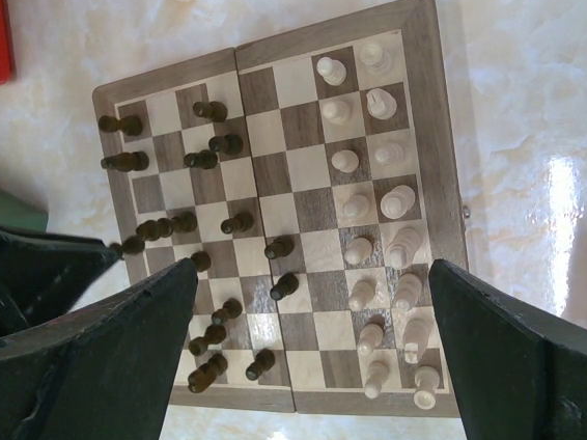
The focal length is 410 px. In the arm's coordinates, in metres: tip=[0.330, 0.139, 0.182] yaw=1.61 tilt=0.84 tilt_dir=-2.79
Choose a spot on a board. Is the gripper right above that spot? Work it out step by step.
Board: pixel (283, 179)
Spot straight below the gripper: (383, 225)
Offset right in the picture: about -0.074 m
Offset up in the picture: about 0.032 m
Picture right, in the arm's axes = (cos(yaw), sin(yaw)) = (cos(1.61), sin(1.61)) = (-0.039, 0.999)
Picture up, in the arm's axes = (-sin(yaw), cos(yaw)) = (-0.999, -0.039)
Move = offset right * picture right + offset up * picture up = -0.074 * (-0.039, 0.999) + 0.032 * (-0.999, -0.039) = (-0.029, -0.075) m
Target = tip + move = (0.330, 0.139) + (-0.029, -0.075) = (0.301, 0.064) m
Distance to move = sqrt((-0.029)^2 + (-0.075)^2) = 0.080 m
Lined up (within 0.02 m)? 0.080 >= 0.02, so no
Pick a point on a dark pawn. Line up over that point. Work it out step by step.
Dark pawn: pixel (264, 360)
Spot straight below the gripper: (383, 225)
Offset right in the picture: about -0.089 m
Offset up in the picture: about -0.110 m
Picture right, in the arm's axes = (cos(yaw), sin(yaw)) = (cos(1.61), sin(1.61)) = (-0.039, 0.999)
Picture up, in the arm's axes = (-sin(yaw), cos(yaw)) = (-0.999, -0.039)
Move = offset right * picture right + offset up * picture up = -0.089 * (-0.039, 0.999) + (-0.110) * (-0.999, -0.039) = (0.113, -0.085) m
Target = tip + move = (0.330, 0.139) + (0.113, -0.085) = (0.443, 0.054) m
Distance to move = sqrt(0.113^2 + (-0.085)^2) = 0.141 m
Lined up already (within 0.02 m)? 0.141 >= 0.02, so no
